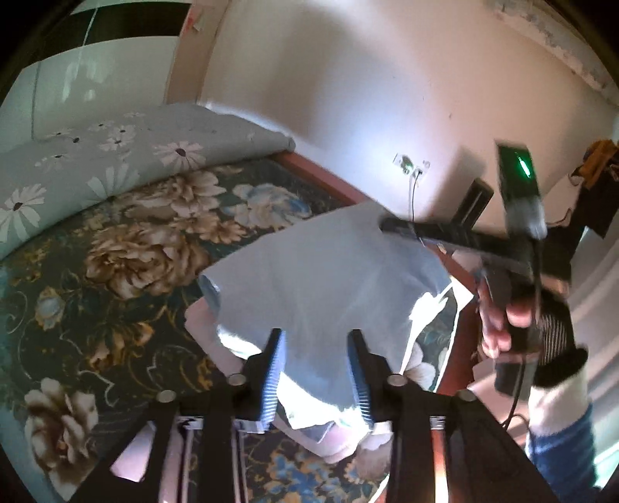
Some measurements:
Estimate depth: the spot at pixel (475, 238).
A) 0.066 m B) 0.018 m C) 0.034 m D) 0.127 m
D
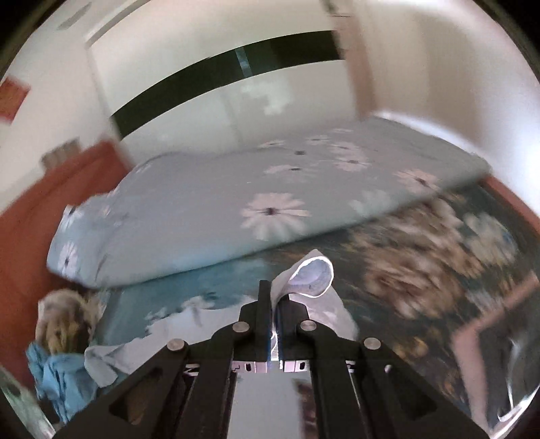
Estimate depth: the spot at pixel (416, 248).
A) 0.396 m B) 0.835 m C) 0.187 m
A
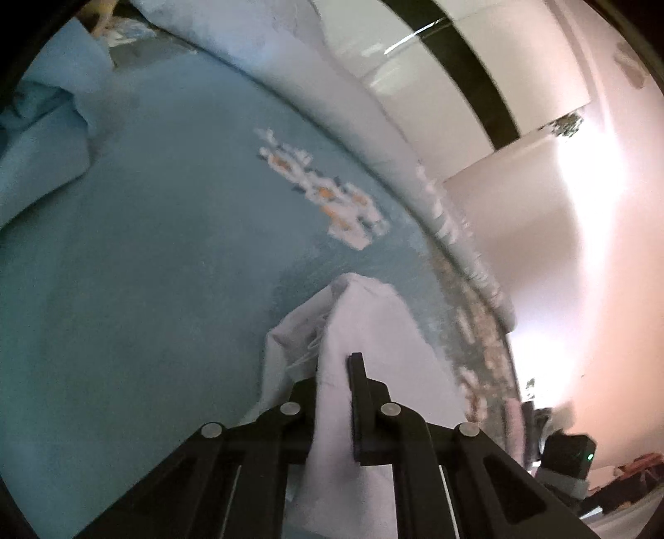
Estimate depth: the spot at pixel (337, 256).
A) 0.245 m B) 0.121 m C) 0.493 m
A
